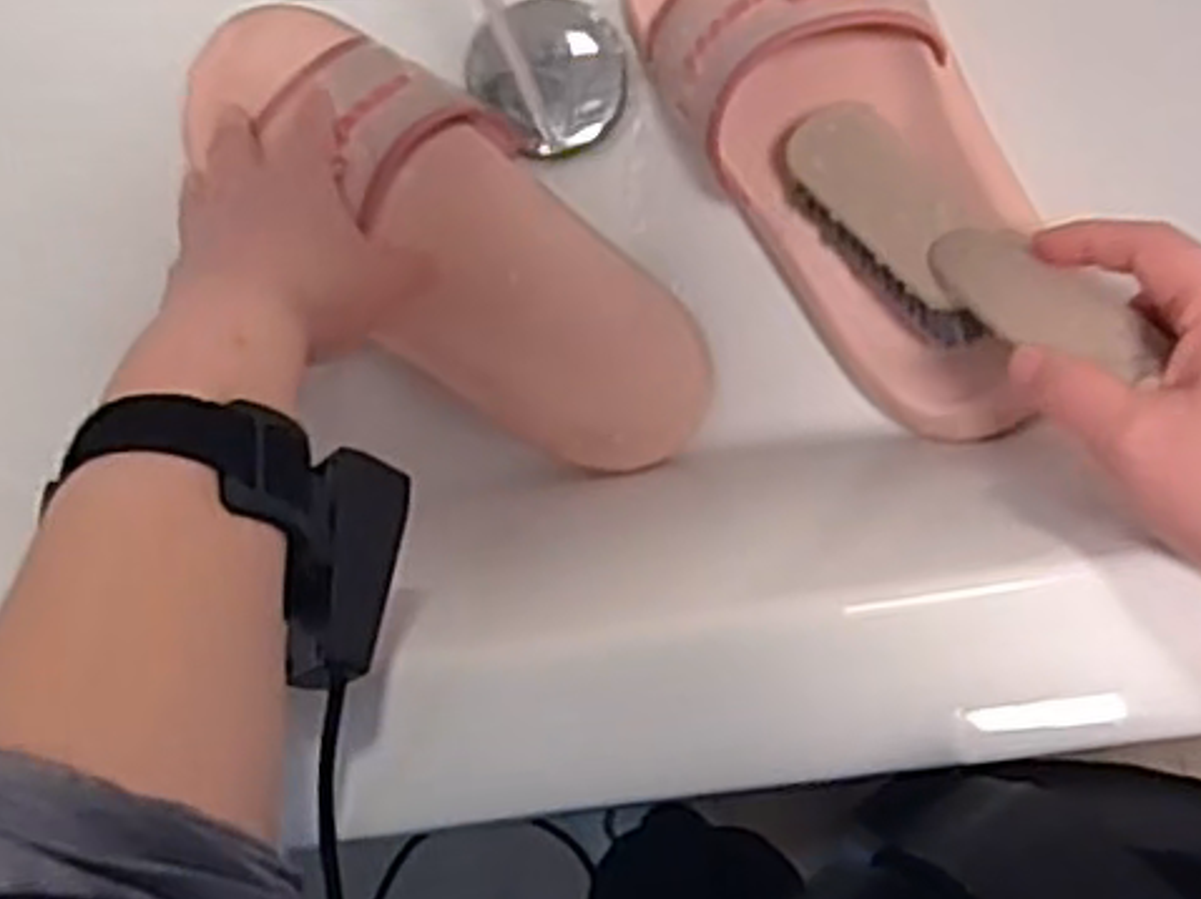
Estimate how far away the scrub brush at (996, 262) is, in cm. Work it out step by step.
Edges: (790, 133), (1145, 382)
True span across the line of sight ≈ 14.9 cm
Apparent span = √((1145 - 790)² + (382 - 133)²) = 434 px
Focal length ≈ 1420 px
Distance from the camera = focal length · true span / apparent span = 1420 · 14.9 / 434 = 48.8 cm
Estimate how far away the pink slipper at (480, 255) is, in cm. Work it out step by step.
Edges: (223, 23), (678, 455)
True span across the line of sight ≈ 26.0 cm
Apparent span = √((678 - 223)² + (455 - 23)²) = 627 px
Distance from the camera = focal length · true span / apparent span = 1420 · 26.0 / 627 = 58.9 cm
